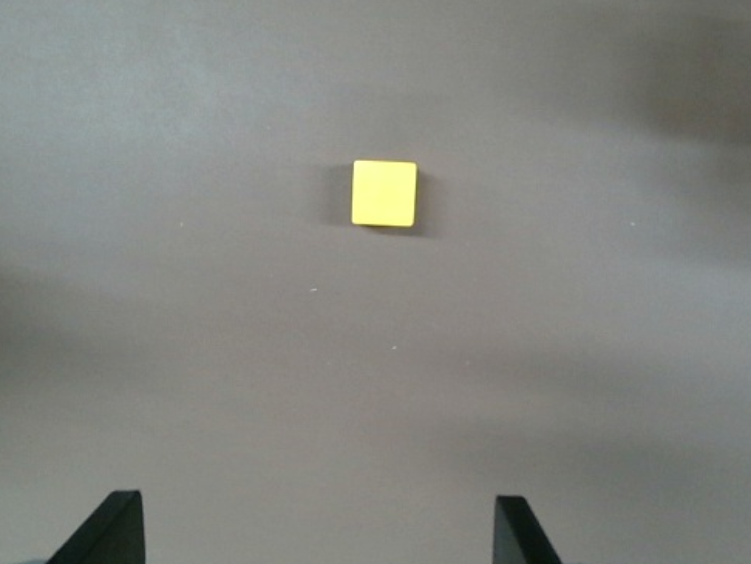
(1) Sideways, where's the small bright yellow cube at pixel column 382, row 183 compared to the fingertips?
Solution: Maybe 2.8 cm to the right.
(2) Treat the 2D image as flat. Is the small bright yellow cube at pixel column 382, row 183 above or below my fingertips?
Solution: The small bright yellow cube at pixel column 382, row 183 appears above the fingertips in the 2D image.
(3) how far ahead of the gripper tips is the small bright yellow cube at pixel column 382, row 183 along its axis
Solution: That'd be 32.1 cm.
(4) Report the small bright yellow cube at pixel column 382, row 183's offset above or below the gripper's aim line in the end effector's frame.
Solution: Shift 11.0 cm up.
